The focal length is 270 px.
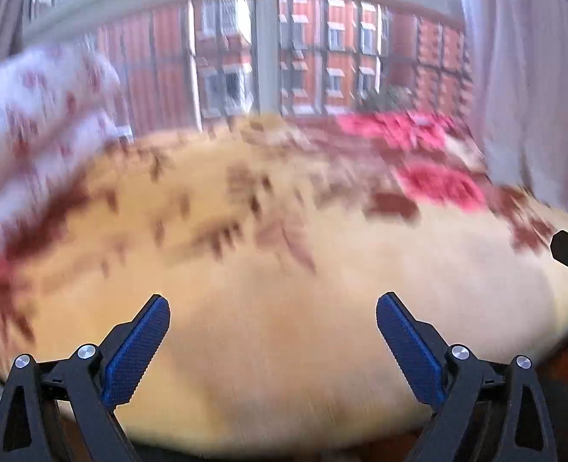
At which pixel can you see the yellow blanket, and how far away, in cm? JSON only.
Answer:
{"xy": [272, 282], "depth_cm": 24.4}

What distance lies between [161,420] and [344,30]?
961 mm

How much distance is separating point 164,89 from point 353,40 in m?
0.634

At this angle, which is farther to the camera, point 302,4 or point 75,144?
point 302,4

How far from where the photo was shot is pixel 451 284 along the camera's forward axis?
22.7 centimetres

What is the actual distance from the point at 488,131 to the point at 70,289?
82.0 cm

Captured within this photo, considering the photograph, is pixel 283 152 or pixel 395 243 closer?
pixel 395 243

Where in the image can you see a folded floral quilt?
(6,152)

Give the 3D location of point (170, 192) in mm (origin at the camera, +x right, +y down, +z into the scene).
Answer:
(-183, -61, 395)

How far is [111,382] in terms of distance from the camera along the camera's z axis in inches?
2.23

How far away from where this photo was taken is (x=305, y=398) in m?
0.156

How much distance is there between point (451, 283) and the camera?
22.7cm

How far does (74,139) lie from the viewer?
40.9 cm

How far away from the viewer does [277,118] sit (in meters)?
0.672

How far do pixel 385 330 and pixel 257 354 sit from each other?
0.110 meters

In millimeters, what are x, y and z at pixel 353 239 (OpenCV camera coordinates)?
(87, 10, 324)

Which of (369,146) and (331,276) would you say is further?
(369,146)

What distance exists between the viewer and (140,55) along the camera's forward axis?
62.3cm

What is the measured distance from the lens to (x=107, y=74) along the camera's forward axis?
48.4 centimetres
